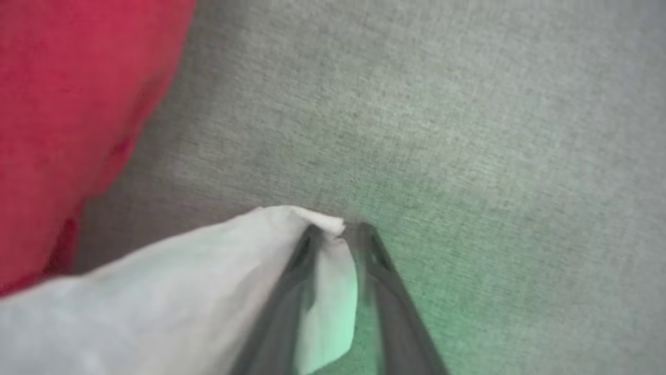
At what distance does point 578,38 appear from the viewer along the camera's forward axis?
0.288 feet

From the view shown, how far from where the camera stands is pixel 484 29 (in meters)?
0.087

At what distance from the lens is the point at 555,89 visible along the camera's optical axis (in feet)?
0.293

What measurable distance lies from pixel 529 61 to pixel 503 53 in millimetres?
10

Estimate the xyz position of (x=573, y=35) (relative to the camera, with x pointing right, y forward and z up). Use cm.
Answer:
(8.8, 8.8, 5.5)

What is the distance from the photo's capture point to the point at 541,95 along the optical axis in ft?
0.293

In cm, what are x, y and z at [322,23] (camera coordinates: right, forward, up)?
(-0.3, 8.4, 5.4)

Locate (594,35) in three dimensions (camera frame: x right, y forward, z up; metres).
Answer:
(0.097, 0.088, 0.056)

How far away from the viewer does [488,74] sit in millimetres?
88

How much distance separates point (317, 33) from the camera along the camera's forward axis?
8.4 centimetres

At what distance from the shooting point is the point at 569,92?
0.090m

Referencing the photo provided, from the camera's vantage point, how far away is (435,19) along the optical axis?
86 mm

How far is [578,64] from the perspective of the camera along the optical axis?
0.089 meters
